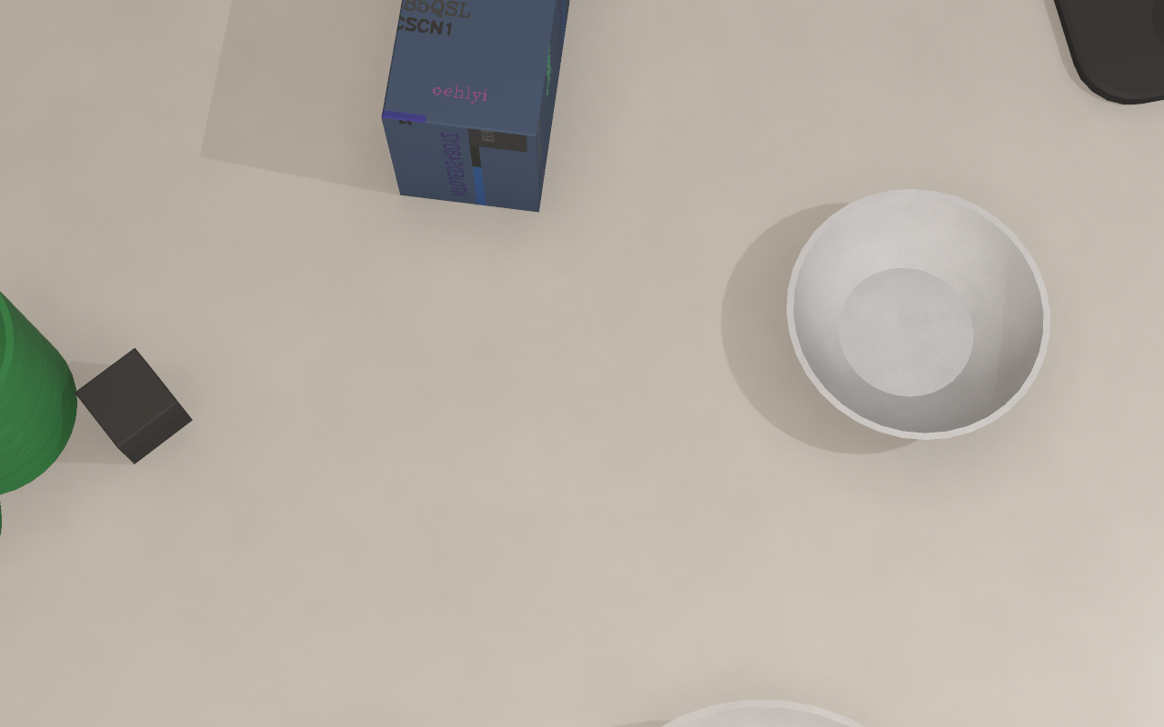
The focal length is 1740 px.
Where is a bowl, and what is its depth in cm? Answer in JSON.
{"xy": [918, 313], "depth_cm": 79.0}
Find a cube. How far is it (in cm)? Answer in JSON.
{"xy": [133, 406], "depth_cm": 74.6}
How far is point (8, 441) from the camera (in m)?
0.718
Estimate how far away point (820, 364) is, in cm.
76.8
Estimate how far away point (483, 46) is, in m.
0.734
